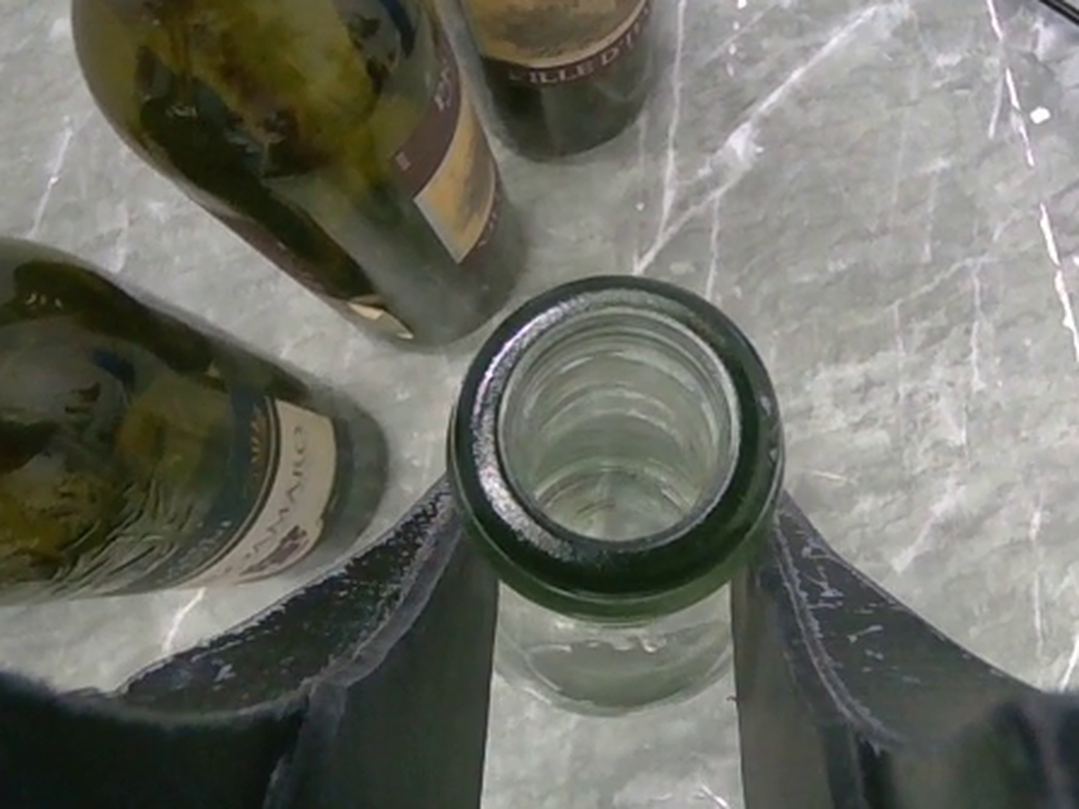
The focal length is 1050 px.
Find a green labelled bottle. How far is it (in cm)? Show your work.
Position in the image: (8, 440)
Edges: (16, 242), (16, 602)
Apparent size = 602 - 242 = 360 px
Real size: about 6.9 cm
Depth = focal length * real size / apparent size = 1050 * 6.9 / 360 = 20.1 cm
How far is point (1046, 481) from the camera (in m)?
0.391
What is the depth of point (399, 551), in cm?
10.4
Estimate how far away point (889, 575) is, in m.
0.384
